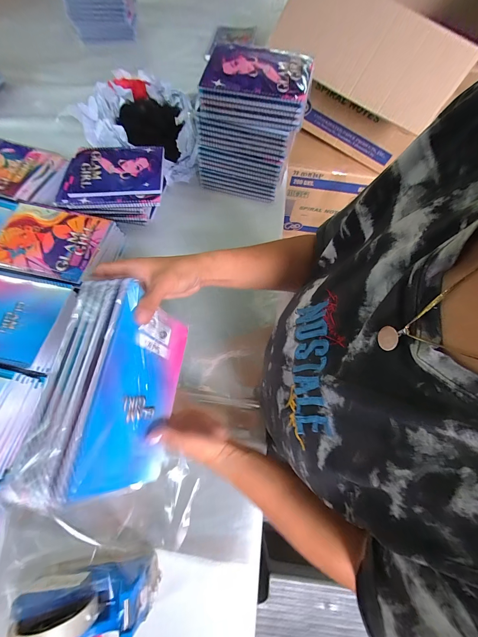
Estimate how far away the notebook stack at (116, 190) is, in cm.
60.8
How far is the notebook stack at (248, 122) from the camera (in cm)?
58.9
